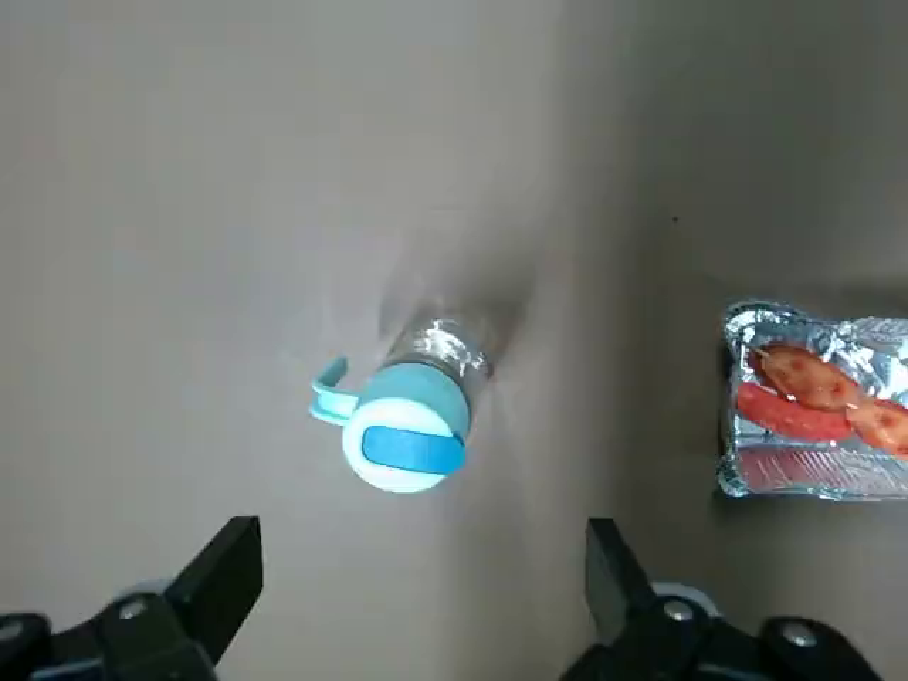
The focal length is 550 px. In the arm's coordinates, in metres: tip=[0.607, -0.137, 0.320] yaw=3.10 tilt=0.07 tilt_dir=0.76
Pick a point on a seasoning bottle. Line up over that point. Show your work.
Seasoning bottle: at (413, 420)
Where the gripper would land: (464, 373)
Gap right in the image ≈ -0.023 m
Gap up in the image ≈ -0.009 m
Image right, in the arm's axes = (cos(yaw), sin(yaw)) = (cos(3.10), sin(3.10)) = (-0.999, 0.042)
Image up, in the arm's axes = (-sin(yaw), cos(yaw)) = (-0.042, -0.999)
Move = gap right * image right + gap up * image up = -0.023 * (-0.999, 0.042) + (-0.009) * (-0.042, -0.999) = (0.023, 0.008) m
Target = tip + move = (0.607, -0.137) + (0.023, 0.008) = (0.630, -0.129) m
Distance to move = sqrt(0.023^2 + 0.008^2) = 0.024 m
Lined up before moving (within 0.02 m)? 0.024 >= 0.02, so no
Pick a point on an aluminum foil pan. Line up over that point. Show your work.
Aluminum foil pan: at (816, 420)
Where the gripper would land: (464, 373)
Gap right in the image ≈ 0.288 m
Gap up in the image ≈ -0.065 m
Image right, in the arm's axes = (cos(yaw), sin(yaw)) = (cos(3.10), sin(3.10)) = (-0.999, 0.042)
Image up, in the arm's axes = (-sin(yaw), cos(yaw)) = (-0.042, -0.999)
Move = gap right * image right + gap up * image up = 0.288 * (-0.999, 0.042) + (-0.065) * (-0.042, -0.999) = (-0.285, 0.077) m
Target = tip + move = (0.607, -0.137) + (-0.285, 0.077) = (0.322, -0.060) m
Distance to move = sqrt((-0.285)^2 + 0.077^2) = 0.295 m
Lined up before moving (within 0.02 m)? 0.295 >= 0.02, so no
